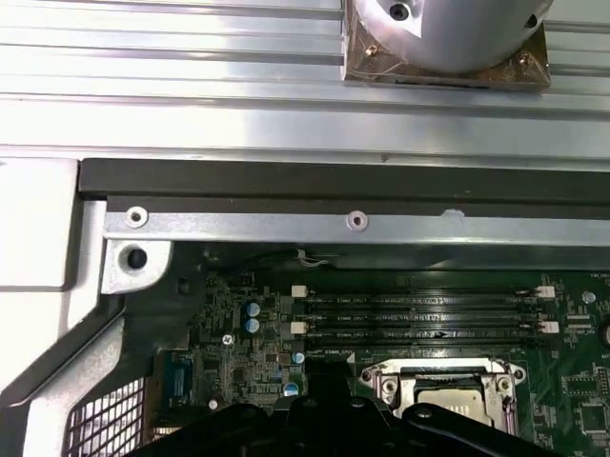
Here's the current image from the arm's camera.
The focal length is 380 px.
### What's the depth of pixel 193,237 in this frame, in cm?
It's about 8.6 cm away.

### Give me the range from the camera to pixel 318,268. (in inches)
The camera is 9.3 in from pixel 318,268.

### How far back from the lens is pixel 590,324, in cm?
It's about 24.0 cm away.

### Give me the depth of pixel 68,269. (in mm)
81 mm.

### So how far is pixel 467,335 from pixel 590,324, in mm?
84 mm or so.

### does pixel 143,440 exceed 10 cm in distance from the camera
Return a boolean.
True

